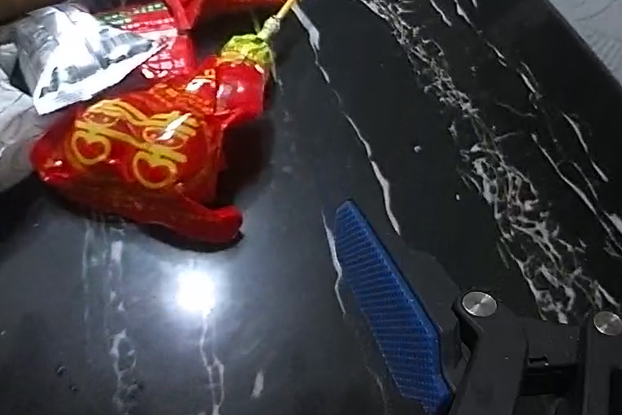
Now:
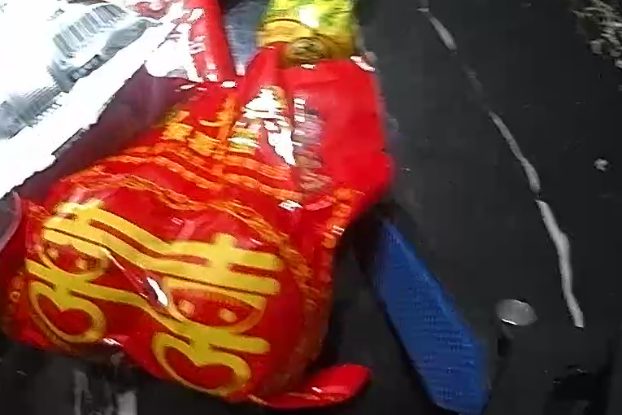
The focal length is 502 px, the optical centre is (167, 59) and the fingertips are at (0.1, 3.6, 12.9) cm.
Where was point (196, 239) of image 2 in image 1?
[163, 116]
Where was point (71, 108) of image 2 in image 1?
[105, 76]
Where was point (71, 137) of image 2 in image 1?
[103, 88]
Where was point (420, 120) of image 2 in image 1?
[303, 115]
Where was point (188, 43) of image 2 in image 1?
[172, 61]
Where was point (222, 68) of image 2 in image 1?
[190, 71]
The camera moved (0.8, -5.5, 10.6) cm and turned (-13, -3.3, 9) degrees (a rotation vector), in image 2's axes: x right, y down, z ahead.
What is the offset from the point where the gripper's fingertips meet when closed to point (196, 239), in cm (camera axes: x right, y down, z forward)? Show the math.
Same point in image 1: (163, 116)
Lens distortion: small
Corrected for the turn = (163, 116) rotated by (13, 3.3, -9) degrees = (192, 0)
Disparity in y = 0 - 239 = -239 px
Pixels from centre = 0 - 59 = -59 px
Depth = (focal length · move down - pixels from centre · move ahead) / disparity = (502 · (-5.5) - (-59) · 10.6) / (-239) = (-2761 - (-625.4)) / (-239) = -2135.6 / (-239) = 8.9 cm
Right of the camera = (x - centre x) · depth / focal length = (196 - 167) · 8.9 / 502 = 0.5 cm
Down from the camera = (y - centre y) · depth / focal length = (239 - 59) · 8.9 / 502 = 3.2 cm
Offset = (right, down, depth) - fingertips = (0.5, 3.2, 8.9) - (0.1, 3.6, 12.9) = (0.4, -0.4, -4.0) cm
Is that point where the fingertips would close? maybe
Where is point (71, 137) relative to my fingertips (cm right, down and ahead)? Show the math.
Same point in image 1: (103, 88)
Lens distortion: small
Corrected for the turn = (103, 88) rotated by (13, 3.3, -9) degrees = (128, -19)
Disparity in y = -19 - 137 = -156 px
Pixels from centre = -19 - 59 = -78 px
Depth = (focal length · move down - pixels from centre · move ahead) / disparity = (502 · (-5.5) - (-78) · 10.6) / (-156) = (-2761 - (-826.8)) / (-156) = -1934.2 / (-156) = 12.4 cm
Right of the camera = (x - centre x) · depth / focal length = (71 - 167) · 12.4 / 502 = -2.4 cm
Down from the camera = (y - centre y) · depth / focal length = (137 - 59) · 12.4 / 502 = 1.9 cm
Offset = (right, down, depth) - fingertips = (-2.4, 1.9, 12.4) - (0.1, 3.6, 12.9) = (-2.5, -1.7, -0.5) cm
Is that point where the fingertips would close? maybe
